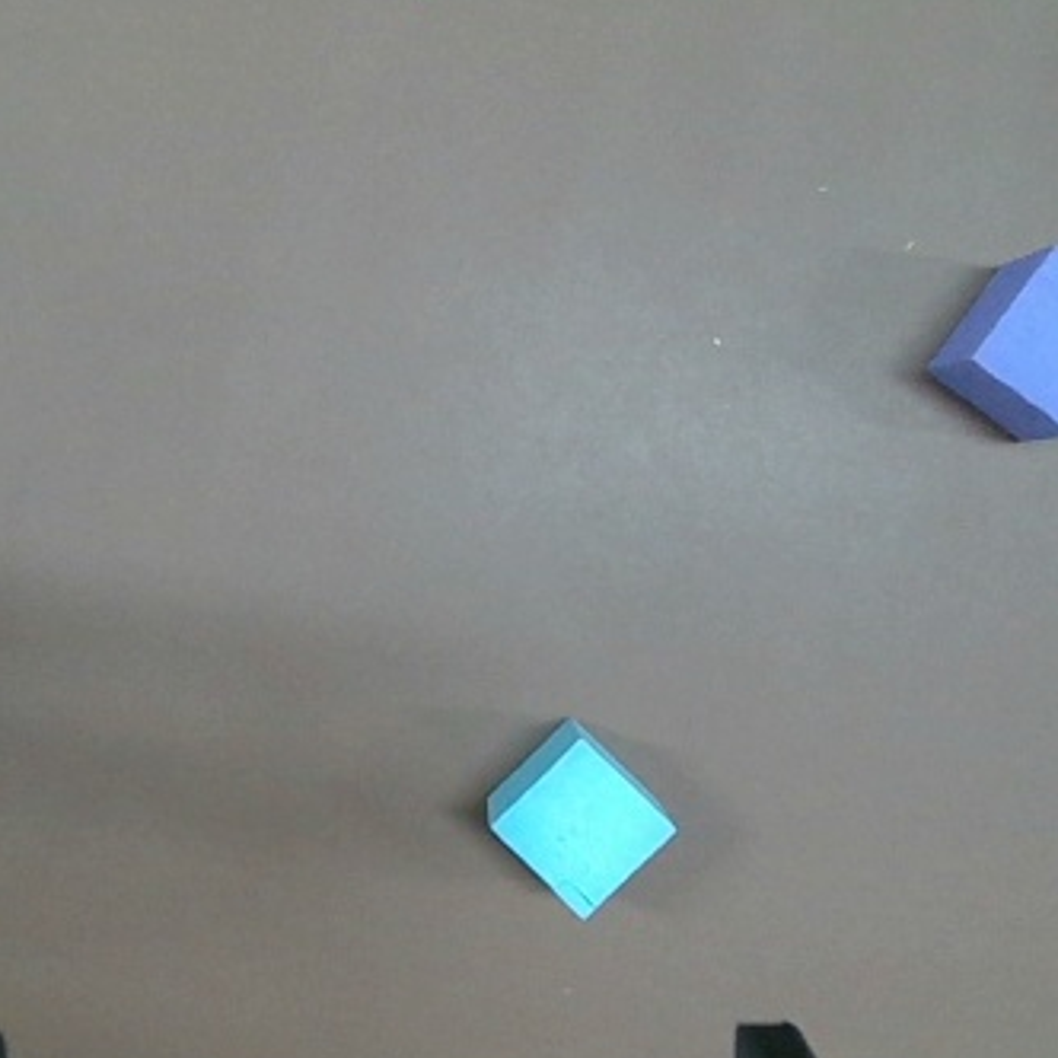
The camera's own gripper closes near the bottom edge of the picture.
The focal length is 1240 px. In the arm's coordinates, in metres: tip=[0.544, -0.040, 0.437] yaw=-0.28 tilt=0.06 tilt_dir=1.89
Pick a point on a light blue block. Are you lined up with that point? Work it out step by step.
Light blue block: at (572, 814)
Spot straight below the gripper: (456, 655)
Gap right in the picture ≈ 0.052 m
Gap up in the picture ≈ -0.066 m
Picture right, in the arm's axes = (cos(yaw), sin(yaw)) = (cos(-0.28), sin(-0.28)) = (0.961, -0.276)
Picture up, in the arm's axes = (-sin(yaw), cos(yaw)) = (0.276, 0.961)
Move = gap right × picture right + gap up × picture up = 0.052 × (0.961, -0.276) + (-0.066) × (0.276, 0.961) = (0.032, -0.078) m
Goal = tip + move = (0.544, -0.040) + (0.032, -0.078) = (0.576, -0.118) m
Distance to move = √(0.032² + (-0.078)²) = 0.084 m
Lined up (within 0.02 m)? 0.084 ≥ 0.02, so no
